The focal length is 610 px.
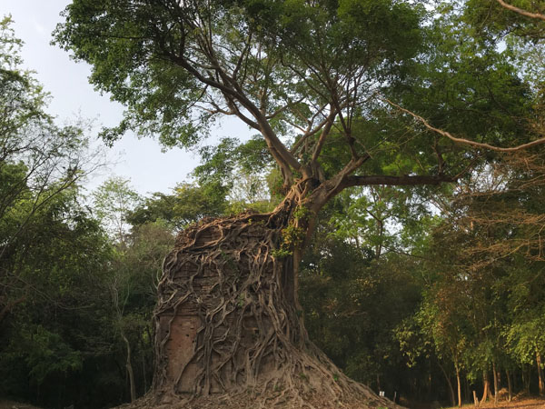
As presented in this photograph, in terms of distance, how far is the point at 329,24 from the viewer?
1207cm

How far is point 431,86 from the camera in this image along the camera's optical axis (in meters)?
12.9

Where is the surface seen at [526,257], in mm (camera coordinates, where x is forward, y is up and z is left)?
(12556, -1088, -5200)

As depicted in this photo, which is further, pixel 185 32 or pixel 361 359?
pixel 361 359

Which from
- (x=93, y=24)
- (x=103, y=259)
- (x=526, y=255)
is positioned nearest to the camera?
(x=93, y=24)

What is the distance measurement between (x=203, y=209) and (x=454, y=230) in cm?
1451

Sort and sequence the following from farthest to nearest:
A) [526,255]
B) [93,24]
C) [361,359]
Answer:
[361,359]
[526,255]
[93,24]

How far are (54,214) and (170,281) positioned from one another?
4.41m

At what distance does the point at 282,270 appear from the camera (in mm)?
13021

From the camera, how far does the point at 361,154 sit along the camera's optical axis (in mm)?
14670

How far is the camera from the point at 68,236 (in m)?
15.0

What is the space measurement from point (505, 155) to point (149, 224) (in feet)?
53.0

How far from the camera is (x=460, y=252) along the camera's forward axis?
47.2 feet

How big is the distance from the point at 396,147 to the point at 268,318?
14.9ft

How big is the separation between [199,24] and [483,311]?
11.0 metres

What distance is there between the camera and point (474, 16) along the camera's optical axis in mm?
10072

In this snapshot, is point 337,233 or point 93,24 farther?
point 337,233

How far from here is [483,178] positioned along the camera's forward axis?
13.8 meters

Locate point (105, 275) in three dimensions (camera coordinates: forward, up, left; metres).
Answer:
(18.20, -2.14, 5.01)

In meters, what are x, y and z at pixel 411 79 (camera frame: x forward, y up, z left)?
(12.96, 2.65, -2.96)

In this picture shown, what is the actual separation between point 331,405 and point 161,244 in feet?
46.0

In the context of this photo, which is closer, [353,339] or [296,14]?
[296,14]

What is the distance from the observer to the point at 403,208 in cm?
1711
